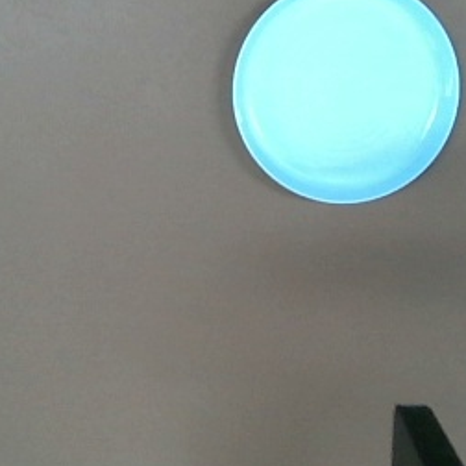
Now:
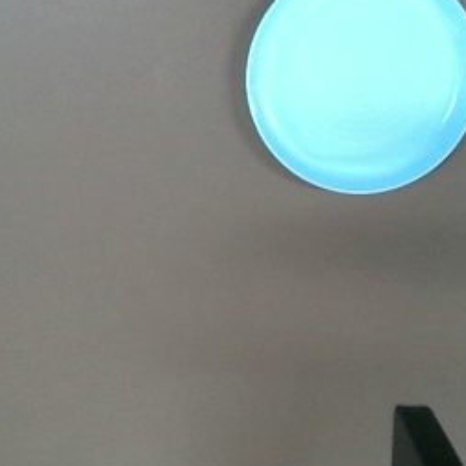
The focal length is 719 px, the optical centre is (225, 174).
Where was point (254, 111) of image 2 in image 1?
[241, 126]
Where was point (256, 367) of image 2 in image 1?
[249, 375]
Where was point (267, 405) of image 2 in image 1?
[260, 413]
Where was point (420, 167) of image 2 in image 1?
[404, 176]
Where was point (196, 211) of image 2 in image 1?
[188, 223]
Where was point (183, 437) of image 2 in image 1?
[179, 446]
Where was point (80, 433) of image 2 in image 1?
[78, 444]
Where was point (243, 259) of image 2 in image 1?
[234, 269]
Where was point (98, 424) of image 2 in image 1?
[96, 434]
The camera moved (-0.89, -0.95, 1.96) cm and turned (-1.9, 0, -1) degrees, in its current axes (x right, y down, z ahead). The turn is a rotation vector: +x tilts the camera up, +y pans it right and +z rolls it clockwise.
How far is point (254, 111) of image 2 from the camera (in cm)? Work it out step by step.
Same point in image 1: (241, 126)
Lens distortion: small
Without the rotation = (241, 126) rotated by (1.9, 0, 1) degrees = (242, 102)
Parallax in x = 242 - 254 = -12 px
Pixels from centre = 242 - 225 = 17 px
Depth = (focal length * move right - pixels from centre * move ahead) / parallax = (719 * (-0.89) - 17 * 1.96) / (-12) = (-639.91 - 33.32) / (-12) = -673.23 / (-12) = 56.1 cm
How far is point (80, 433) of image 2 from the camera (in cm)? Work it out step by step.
Same point in image 1: (78, 444)
Lens distortion: small
Without the rotation = (78, 444) rotated by (1.9, 0, 1) degrees = (75, 415)
Parallax in y = 415 - 433 = -18 px
Pixels from centre = 415 - 174 = 241 px
Depth = (focal length * move down - pixels from centre * move ahead) / parallax = (719 * (-0.95) - 241 * 1.96) / (-18) = (-683.05 - 472.36) / (-18) = -1155.41 / (-18) = 64.2 cm
